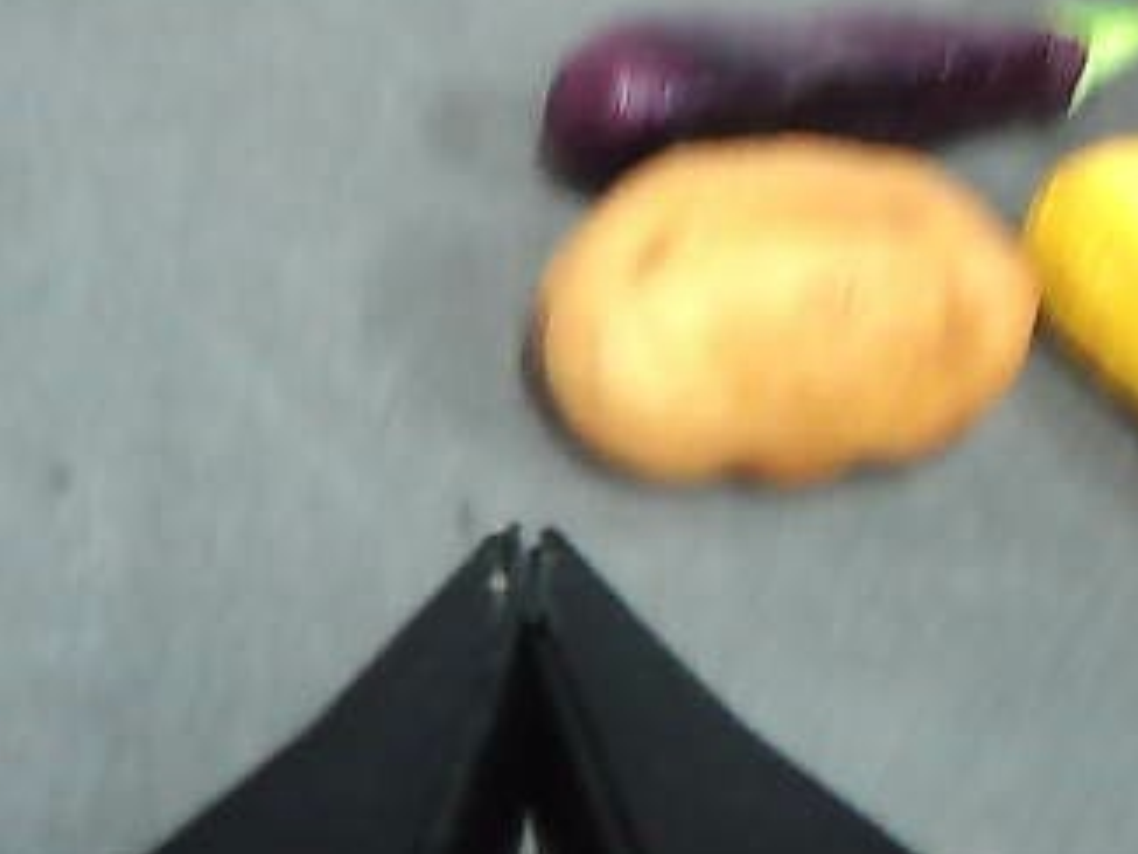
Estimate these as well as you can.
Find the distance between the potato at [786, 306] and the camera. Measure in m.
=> 0.273 meters
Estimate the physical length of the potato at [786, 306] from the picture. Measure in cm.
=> 9.2 centimeters
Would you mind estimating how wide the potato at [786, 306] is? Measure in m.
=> 0.065 meters
